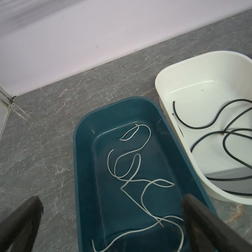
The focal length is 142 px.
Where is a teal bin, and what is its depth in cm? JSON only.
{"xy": [85, 174], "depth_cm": 25.2}
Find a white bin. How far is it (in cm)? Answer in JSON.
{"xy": [165, 72], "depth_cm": 29.4}
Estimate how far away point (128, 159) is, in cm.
27.8
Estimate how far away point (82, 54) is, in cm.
48.5
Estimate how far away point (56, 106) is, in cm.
43.6
